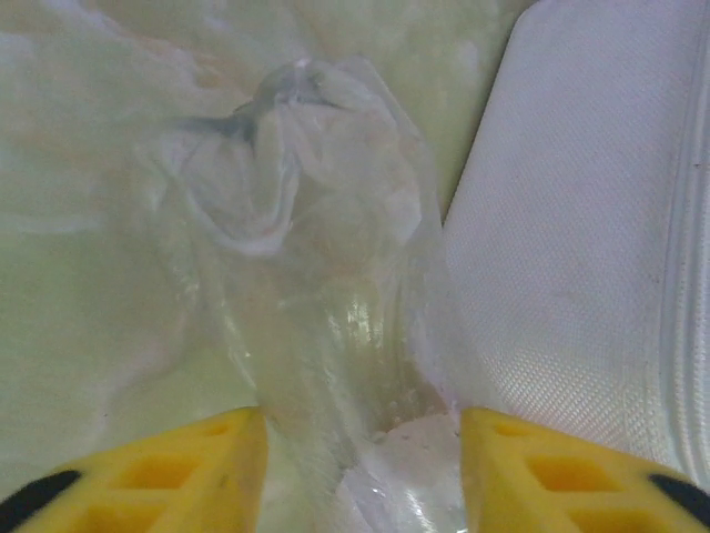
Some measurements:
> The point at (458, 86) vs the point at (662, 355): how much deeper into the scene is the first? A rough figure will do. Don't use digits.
Eight centimetres
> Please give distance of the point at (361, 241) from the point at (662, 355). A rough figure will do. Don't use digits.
Eight centimetres
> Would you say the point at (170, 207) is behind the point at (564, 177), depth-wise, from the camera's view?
No
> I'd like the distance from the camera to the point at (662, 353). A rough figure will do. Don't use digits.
Ten centimetres
